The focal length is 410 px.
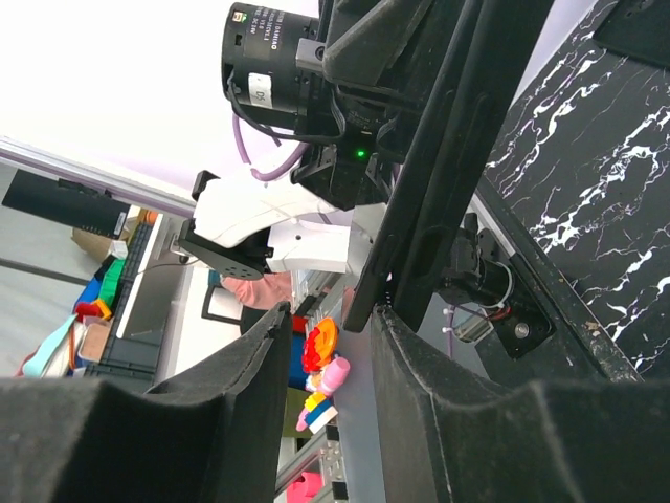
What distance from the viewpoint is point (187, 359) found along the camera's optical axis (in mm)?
2434

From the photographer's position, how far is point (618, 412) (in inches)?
1.31

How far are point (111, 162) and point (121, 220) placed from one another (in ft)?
0.648

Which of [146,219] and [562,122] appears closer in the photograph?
[562,122]

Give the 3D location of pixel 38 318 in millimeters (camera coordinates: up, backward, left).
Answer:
(-388, -2528, 1853)

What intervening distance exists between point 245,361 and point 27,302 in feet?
10.292

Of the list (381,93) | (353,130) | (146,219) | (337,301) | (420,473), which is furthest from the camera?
(146,219)

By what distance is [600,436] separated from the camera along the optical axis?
32mm

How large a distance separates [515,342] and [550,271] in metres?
0.099

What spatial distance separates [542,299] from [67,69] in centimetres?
73.0

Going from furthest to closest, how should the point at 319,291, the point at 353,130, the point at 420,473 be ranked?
the point at 319,291
the point at 353,130
the point at 420,473

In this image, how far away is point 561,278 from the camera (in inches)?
19.54

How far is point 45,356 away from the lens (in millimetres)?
2073

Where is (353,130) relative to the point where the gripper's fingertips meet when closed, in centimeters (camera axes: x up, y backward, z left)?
(10.0, -11.5, -1.3)

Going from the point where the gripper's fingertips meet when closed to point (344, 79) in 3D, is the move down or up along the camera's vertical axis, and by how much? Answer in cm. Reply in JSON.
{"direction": "up", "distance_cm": 8.5}

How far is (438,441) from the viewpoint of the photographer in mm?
53

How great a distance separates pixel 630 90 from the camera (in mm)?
486

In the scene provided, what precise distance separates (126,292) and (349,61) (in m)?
2.807

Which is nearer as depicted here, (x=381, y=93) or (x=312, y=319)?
(x=381, y=93)

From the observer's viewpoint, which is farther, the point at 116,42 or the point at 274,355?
the point at 116,42

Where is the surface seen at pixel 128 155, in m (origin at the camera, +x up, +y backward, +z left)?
(0.169, -0.690, 0.351)

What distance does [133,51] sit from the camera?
0.585m

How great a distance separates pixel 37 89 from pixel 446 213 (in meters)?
0.710

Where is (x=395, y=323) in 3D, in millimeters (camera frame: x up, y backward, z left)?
(-19, -117, -17)

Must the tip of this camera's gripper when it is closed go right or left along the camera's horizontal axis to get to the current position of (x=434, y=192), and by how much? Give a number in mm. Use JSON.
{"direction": "right", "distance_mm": 33}

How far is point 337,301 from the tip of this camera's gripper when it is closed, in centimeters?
85.6

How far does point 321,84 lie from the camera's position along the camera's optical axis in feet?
0.785
